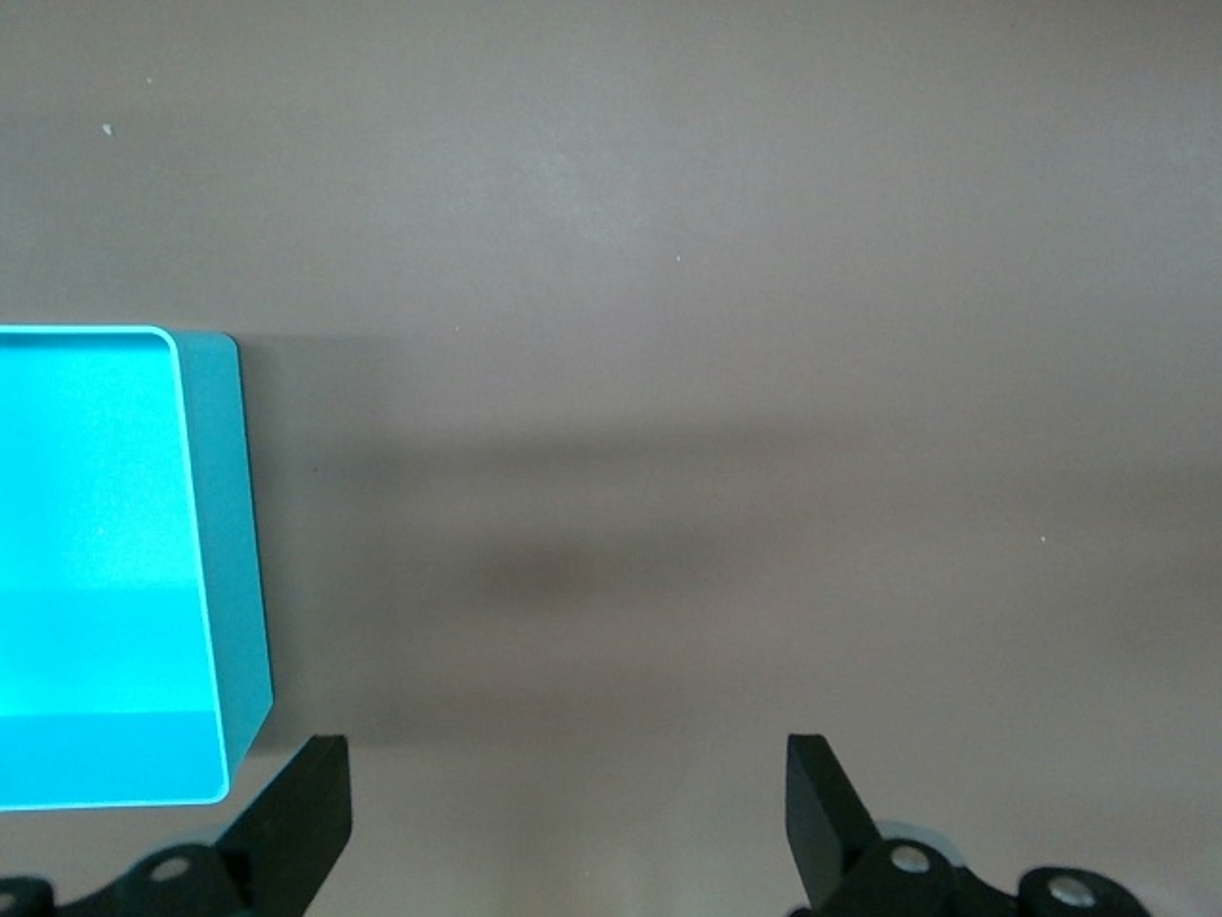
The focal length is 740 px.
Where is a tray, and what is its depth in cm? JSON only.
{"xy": [228, 554], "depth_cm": 50.7}
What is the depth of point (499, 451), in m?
0.560
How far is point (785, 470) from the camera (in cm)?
57.4
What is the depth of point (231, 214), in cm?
51.1
